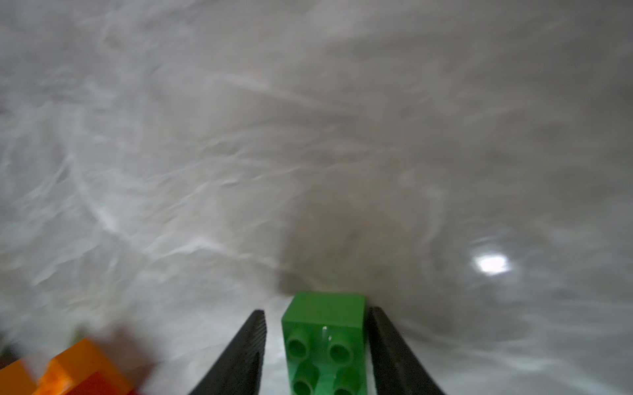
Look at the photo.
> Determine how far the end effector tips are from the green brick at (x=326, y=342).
0.015 m from the fingertips.
